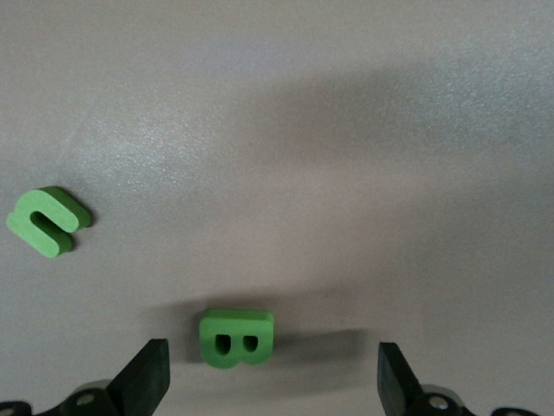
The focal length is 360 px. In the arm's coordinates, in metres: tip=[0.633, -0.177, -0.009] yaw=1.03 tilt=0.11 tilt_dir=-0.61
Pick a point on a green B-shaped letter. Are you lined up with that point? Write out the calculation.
Green B-shaped letter: pixel (236, 336)
Where the gripper would land: (274, 358)
Offset right in the picture ≈ -0.014 m
Offset up in the picture ≈ 0.019 m
Picture right, in the arm's axes = (cos(yaw), sin(yaw)) = (cos(1.03), sin(1.03)) = (0.515, 0.857)
Picture up, in the arm's axes = (-sin(yaw), cos(yaw)) = (-0.857, 0.515)
Move = offset right × picture right + offset up × picture up = -0.014 × (0.515, 0.857) + 0.019 × (-0.857, 0.515) = (-0.023, -0.002) m
New position = tip + move = (0.633, -0.177) + (-0.023, -0.002) = (0.610, -0.179) m
Distance to move = √((-0.023)² + (-0.002)²) = 0.023 m
Lined up (within 0.02 m)? 0.023 ≥ 0.02, so no
